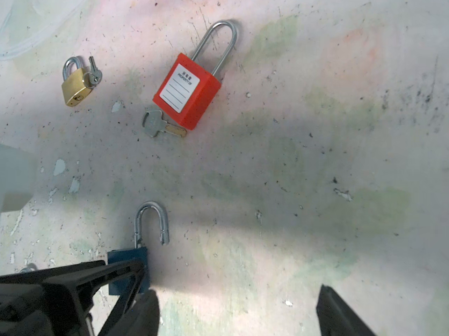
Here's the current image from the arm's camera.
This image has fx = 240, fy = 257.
The horizontal and vertical correction to target the red padlock @ 190,87 is 33 mm left and 55 mm up.
Straight-line range from the fingertips to the silver-headed key @ 156,125: 171 mm.
Reaching the brass padlock @ 81,81 means the fingers travel 166 mm left, 49 mm up and 210 mm forward.
Depth-wise, along the approach, the red padlock @ 190,87 lies in front of the fingers by 133 mm.
